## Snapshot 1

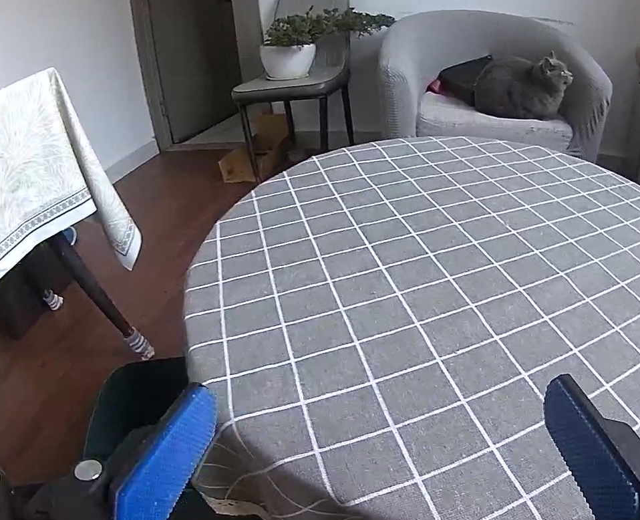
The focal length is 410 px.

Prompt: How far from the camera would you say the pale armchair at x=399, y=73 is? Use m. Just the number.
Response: 1.019

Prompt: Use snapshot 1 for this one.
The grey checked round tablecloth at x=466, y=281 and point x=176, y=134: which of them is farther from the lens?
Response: point x=176, y=134

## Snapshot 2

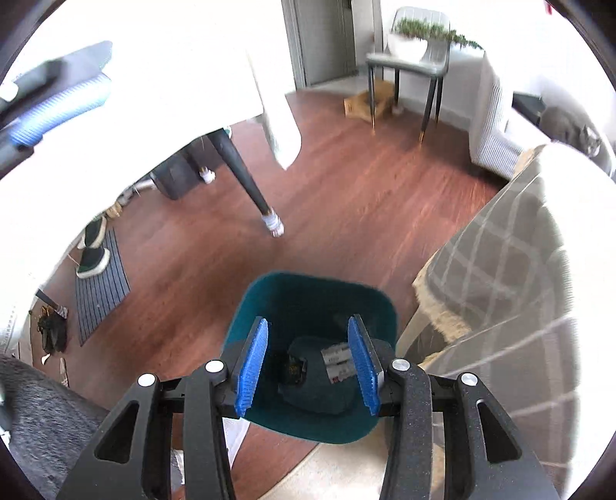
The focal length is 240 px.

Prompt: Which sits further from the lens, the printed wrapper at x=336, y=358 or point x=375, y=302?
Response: printed wrapper at x=336, y=358

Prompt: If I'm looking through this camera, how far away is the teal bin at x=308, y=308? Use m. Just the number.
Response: 0.438

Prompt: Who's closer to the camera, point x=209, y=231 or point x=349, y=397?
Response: point x=349, y=397

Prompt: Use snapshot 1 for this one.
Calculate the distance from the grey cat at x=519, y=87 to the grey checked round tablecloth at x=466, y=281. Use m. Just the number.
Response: 0.990

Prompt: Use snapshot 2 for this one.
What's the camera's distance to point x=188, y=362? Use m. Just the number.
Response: 0.556

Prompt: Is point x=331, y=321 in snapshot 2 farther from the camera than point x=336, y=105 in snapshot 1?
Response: no

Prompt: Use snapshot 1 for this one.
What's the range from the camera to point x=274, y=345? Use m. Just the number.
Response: 0.249

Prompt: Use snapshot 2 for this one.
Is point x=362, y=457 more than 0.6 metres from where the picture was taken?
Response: no

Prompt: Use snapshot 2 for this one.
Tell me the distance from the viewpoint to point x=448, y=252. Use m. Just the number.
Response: 0.208

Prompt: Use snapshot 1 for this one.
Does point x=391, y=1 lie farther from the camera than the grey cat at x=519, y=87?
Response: yes

